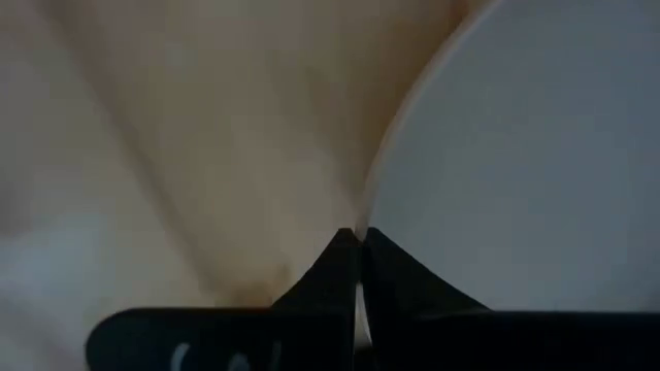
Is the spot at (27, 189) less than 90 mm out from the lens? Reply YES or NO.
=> NO.
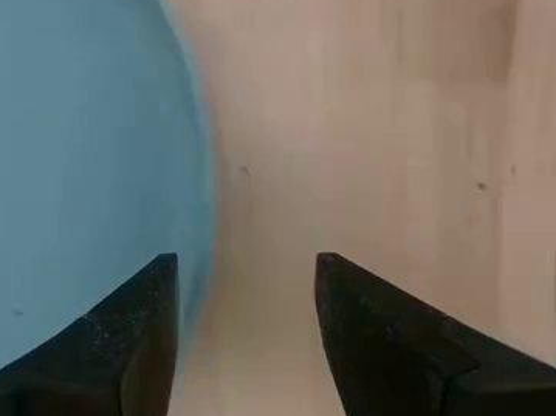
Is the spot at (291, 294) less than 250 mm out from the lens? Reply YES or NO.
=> YES.
